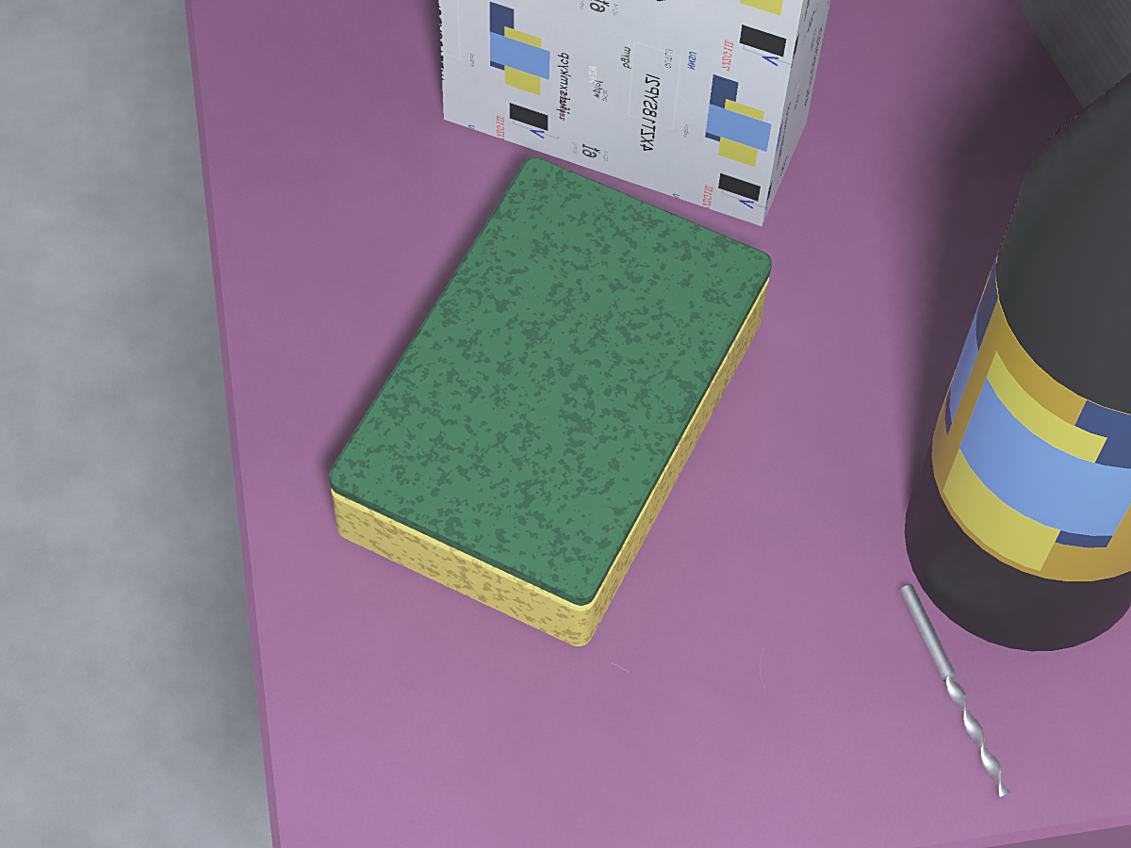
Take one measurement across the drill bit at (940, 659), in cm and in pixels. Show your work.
Physical size ≈ 5.6 cm
Edges: (904, 585), (1006, 795)
Size in the image = √((1006 - 904)² + (795 - 585)²) = 233 px
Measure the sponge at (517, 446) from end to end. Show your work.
Physical size ≈ 11.0 cm
Edges: (444, 584), (649, 203)
Size in the image = √((649 - 444)² + (584 - 203)²) = 433 px
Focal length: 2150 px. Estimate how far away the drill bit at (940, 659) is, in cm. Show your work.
Depth = focal length × physical size / size in the image = 2150 × 5.6 / 233 = 51.7 cm
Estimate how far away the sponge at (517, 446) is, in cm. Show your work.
Depth = focal length × physical size / size in the image = 2150 × 11.0 / 433 = 54.6 cm
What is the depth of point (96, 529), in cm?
126.5
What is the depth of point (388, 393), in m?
0.514
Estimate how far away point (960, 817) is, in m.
0.498
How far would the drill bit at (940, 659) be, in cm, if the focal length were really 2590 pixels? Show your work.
Depth = focal length × physical size / size in the image = 2590 × 5.6 / 233 = 62.2 cm
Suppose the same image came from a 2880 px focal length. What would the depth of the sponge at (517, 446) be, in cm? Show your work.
Depth = focal length × physical size / size in the image = 2880 × 11.0 / 433 = 73.2 cm
